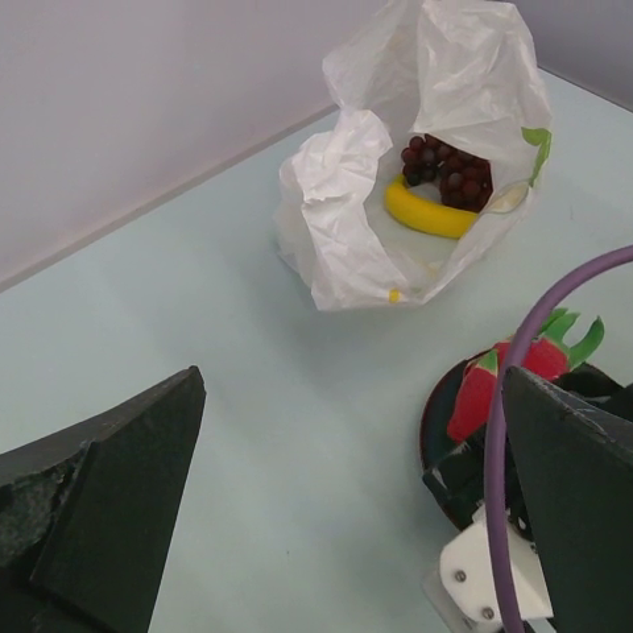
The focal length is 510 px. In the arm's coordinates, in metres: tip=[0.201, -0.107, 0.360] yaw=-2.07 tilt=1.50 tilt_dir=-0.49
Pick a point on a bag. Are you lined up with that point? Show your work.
Bag: at (445, 69)
Spot straight below the gripper: (377, 576)
Error right in the image ≈ 0.078 m
Error up in the image ≈ 0.393 m
Image right, in the arm's axes = (cos(yaw), sin(yaw)) = (cos(-2.07), sin(-2.07)) = (-0.479, -0.878)
Image up, in the arm's axes = (-sin(yaw), cos(yaw)) = (0.878, -0.479)
Move = error right × image right + error up × image up = 0.078 × (-0.479, -0.878) + 0.393 × (0.878, -0.479) = (0.308, -0.257) m
New position = tip + move = (0.201, -0.107) + (0.308, -0.257) = (0.509, -0.364) m
Length of the move = √(0.308² + (-0.257)²) = 0.401 m
Lined up (within 0.02 m)? 0.401 ≥ 0.02, so no
